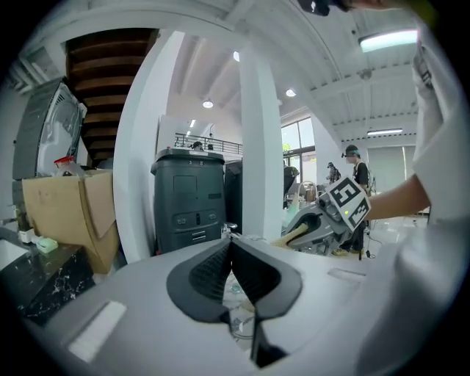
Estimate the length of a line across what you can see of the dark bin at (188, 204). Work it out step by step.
True size ≈ 51.3 cm
Edges: (154, 201), (223, 199)
Apparent size = sqrt((223 - 154)^2 + (201 - 199)^2) = 69 px
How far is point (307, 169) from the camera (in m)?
5.220
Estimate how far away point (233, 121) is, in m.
5.343
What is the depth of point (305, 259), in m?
0.059
